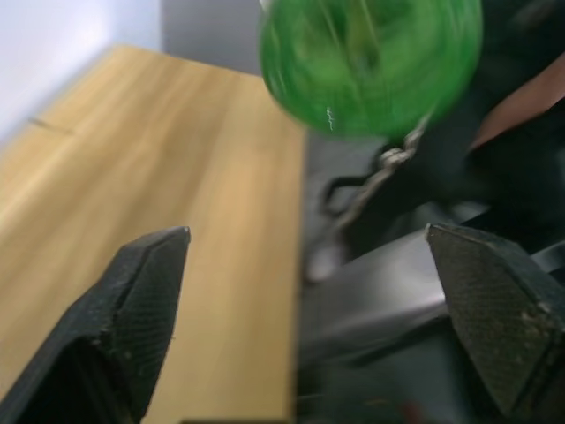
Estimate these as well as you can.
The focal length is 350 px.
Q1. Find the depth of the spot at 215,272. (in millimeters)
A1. It's about 281 millimeters away.

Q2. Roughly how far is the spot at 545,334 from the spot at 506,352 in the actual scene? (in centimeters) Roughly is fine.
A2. About 1 centimeter apart.

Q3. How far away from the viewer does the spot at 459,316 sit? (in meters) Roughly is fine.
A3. That's 0.09 meters.

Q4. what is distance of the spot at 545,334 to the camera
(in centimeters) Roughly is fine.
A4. Depth: 6 centimeters.

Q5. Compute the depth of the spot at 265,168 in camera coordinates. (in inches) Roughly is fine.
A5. Its depth is about 15 inches.

